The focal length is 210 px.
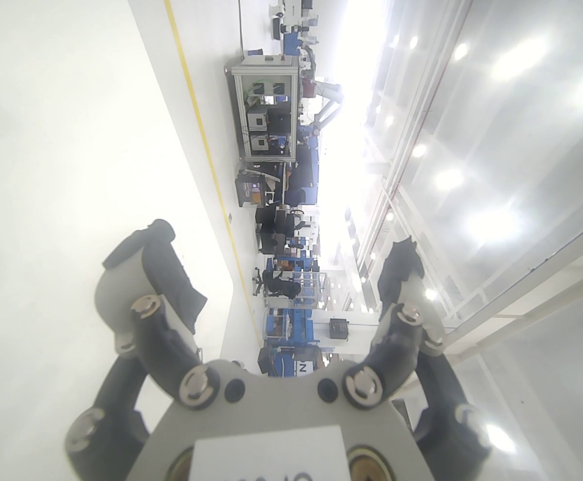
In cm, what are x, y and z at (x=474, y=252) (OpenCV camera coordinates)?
(388.3, 24.0, 467.7)

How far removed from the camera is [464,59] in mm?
4582

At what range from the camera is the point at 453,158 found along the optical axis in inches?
194.92

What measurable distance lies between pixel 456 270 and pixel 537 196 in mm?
2141

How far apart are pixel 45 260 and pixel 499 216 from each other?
225.08 inches

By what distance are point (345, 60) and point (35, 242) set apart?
7.429 metres

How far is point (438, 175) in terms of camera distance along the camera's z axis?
5399 millimetres

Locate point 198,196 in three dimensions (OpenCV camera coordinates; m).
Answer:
(-0.264, -0.126, 0.604)

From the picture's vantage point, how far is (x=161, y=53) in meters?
1.404

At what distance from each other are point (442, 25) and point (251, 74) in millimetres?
5099

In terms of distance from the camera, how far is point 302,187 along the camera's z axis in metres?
3.932

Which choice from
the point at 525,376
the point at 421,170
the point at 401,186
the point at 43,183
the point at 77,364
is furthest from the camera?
the point at 401,186

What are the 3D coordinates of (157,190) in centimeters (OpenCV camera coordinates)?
(-26.6, -9.9, 41.9)

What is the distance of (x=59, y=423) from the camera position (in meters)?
0.251

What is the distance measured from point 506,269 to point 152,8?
5.972 metres

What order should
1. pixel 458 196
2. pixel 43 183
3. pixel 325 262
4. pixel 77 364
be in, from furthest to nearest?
1. pixel 325 262
2. pixel 458 196
3. pixel 77 364
4. pixel 43 183

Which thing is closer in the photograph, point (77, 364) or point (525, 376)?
point (77, 364)

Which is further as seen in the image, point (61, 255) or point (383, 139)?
point (383, 139)

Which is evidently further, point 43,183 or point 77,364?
point 77,364

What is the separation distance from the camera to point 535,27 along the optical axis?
11.164ft

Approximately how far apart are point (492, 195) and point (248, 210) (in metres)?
4.681

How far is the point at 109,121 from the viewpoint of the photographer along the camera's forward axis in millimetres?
303

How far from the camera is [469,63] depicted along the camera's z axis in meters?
4.471
